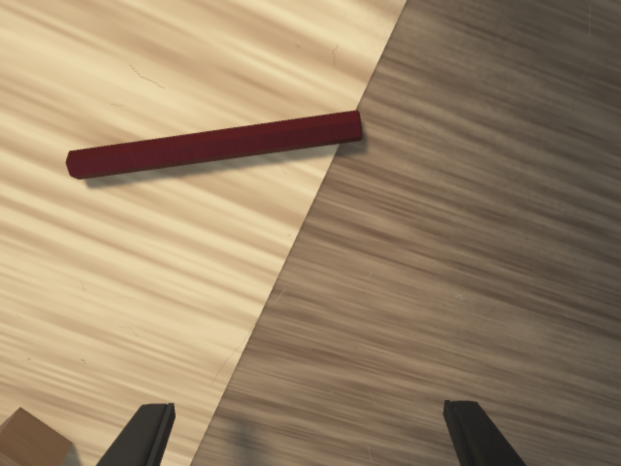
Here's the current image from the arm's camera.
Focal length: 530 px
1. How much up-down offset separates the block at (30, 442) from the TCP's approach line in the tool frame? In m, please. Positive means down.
0.047
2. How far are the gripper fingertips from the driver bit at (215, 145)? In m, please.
0.074
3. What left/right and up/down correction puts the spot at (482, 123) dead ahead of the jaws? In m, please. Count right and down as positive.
0.049, -0.063
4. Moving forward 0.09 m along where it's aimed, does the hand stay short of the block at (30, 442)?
No
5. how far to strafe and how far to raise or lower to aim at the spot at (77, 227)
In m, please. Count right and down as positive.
-0.072, -0.030
